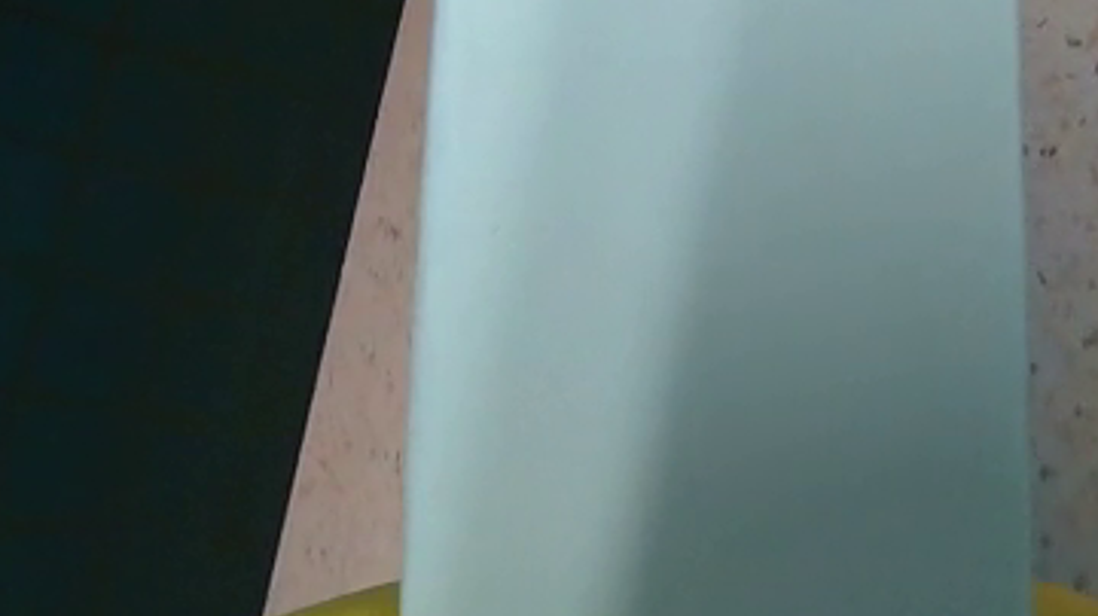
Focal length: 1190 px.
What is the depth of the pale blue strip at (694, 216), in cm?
7.3
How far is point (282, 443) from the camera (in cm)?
40.3
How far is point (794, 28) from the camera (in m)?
0.073
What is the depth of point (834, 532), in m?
0.070
